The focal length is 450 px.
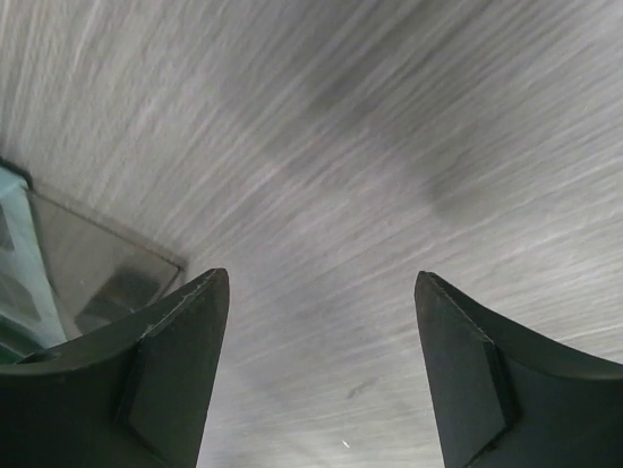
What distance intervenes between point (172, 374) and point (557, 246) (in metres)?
0.14

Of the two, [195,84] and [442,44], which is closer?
[442,44]

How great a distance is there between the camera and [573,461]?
0.06 m

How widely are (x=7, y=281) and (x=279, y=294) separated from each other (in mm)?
248

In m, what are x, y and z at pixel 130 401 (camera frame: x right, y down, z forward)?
(-0.031, 0.029, 0.079)

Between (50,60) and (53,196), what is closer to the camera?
(50,60)

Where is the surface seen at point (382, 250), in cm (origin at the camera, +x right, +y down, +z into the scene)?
(3.1, 0.7, 19.1)

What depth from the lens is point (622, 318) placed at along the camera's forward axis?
167 millimetres

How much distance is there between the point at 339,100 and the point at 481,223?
70 mm

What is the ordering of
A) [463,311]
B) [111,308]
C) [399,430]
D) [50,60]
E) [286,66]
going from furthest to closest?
1. [111,308]
2. [399,430]
3. [50,60]
4. [286,66]
5. [463,311]

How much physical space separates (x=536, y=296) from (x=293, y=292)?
11.7 cm

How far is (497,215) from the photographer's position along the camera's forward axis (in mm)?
159

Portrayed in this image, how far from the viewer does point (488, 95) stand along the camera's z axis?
0.434ft

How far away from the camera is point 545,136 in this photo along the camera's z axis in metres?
0.13

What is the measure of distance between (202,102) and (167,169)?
47 millimetres

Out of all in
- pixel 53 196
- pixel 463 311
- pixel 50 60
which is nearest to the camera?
pixel 463 311

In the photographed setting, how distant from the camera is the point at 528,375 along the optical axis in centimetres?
6.6

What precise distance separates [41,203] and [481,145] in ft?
0.81

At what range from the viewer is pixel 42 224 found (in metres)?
0.28

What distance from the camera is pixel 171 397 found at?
9.9 centimetres

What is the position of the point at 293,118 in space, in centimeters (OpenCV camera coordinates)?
(-0.6, -4.3, 16.4)

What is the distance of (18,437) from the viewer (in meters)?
0.06

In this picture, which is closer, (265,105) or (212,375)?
(212,375)
